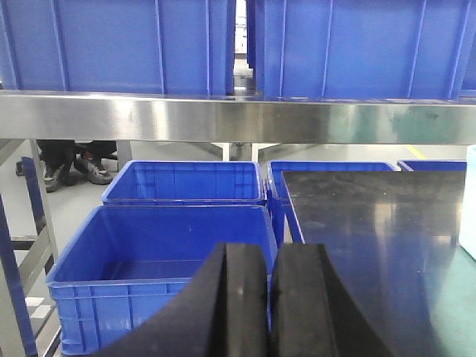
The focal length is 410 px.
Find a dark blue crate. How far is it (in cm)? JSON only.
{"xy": [131, 256], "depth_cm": 103.5}
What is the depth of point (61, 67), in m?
0.57
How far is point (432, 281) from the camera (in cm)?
37.5
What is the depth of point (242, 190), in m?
1.32
